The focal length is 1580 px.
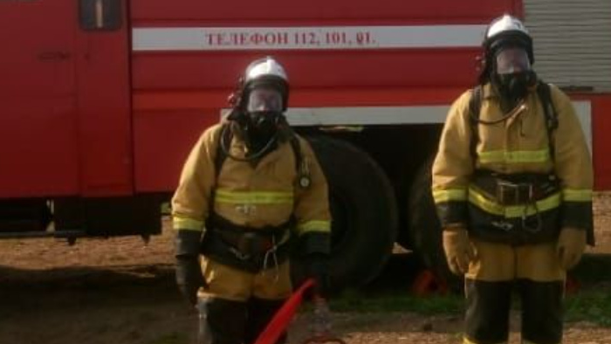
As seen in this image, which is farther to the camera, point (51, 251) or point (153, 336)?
point (51, 251)

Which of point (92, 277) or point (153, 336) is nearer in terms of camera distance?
point (153, 336)

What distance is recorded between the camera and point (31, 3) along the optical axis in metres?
11.1

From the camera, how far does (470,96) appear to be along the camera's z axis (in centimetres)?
775

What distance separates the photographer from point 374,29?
37.1 ft

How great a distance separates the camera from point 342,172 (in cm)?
1130

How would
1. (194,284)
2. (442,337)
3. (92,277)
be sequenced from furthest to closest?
(92,277)
(442,337)
(194,284)

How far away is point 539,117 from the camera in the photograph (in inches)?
301

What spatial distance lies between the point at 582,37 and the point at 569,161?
13.4ft

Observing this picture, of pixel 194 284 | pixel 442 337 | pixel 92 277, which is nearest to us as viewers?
pixel 194 284

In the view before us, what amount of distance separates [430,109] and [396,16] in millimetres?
708

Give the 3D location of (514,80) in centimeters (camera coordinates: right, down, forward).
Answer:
(100, -44, 761)

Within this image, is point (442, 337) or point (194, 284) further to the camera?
point (442, 337)

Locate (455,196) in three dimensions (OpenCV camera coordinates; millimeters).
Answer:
(722, 116, 7666)

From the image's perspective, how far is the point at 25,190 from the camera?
1119cm

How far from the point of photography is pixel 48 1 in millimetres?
11097

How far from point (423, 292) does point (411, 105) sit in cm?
140

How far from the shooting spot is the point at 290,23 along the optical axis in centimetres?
1125

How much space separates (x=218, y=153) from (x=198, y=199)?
246mm

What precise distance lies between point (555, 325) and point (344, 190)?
3750mm

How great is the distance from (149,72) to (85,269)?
10.3 feet

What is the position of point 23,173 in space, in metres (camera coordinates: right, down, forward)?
(-2.00, 0.01, 11.16)

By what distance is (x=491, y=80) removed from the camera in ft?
25.3
